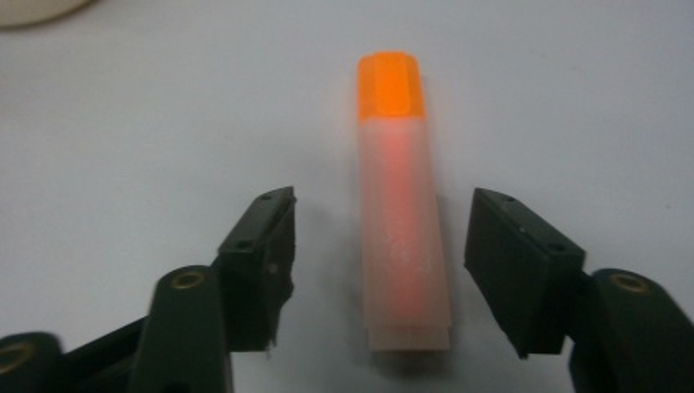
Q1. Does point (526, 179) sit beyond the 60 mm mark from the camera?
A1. Yep.

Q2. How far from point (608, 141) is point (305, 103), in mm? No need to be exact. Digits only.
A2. 129

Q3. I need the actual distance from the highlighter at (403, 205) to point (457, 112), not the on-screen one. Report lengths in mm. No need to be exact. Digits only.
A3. 60

